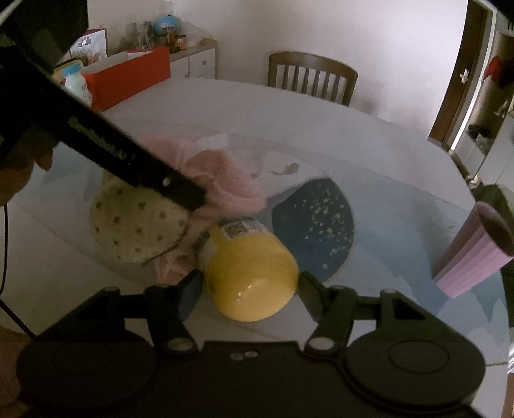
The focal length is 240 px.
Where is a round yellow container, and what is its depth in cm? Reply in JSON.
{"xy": [250, 273], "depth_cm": 12.0}
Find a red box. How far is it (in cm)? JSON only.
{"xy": [113, 85], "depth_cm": 45.6}
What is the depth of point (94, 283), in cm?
19.6
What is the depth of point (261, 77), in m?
1.149
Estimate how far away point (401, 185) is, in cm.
33.8
